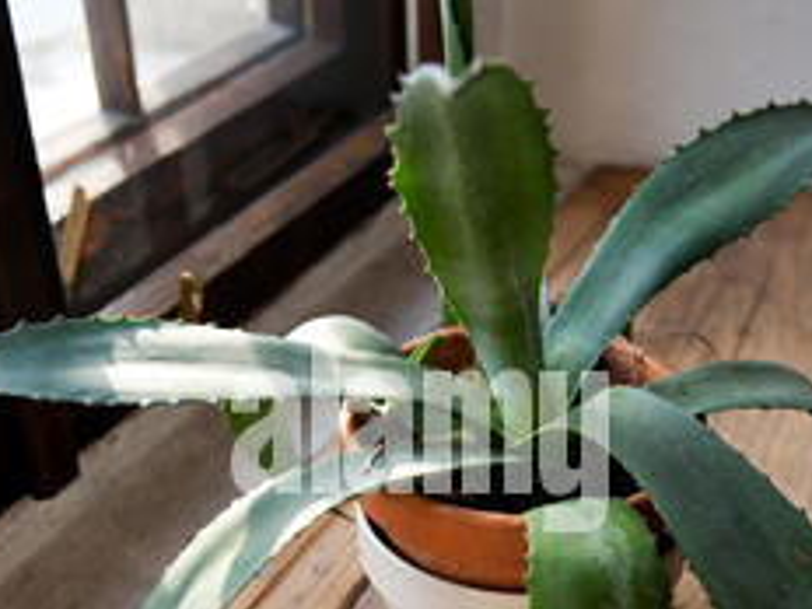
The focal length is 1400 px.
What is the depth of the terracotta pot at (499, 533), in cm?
76.2
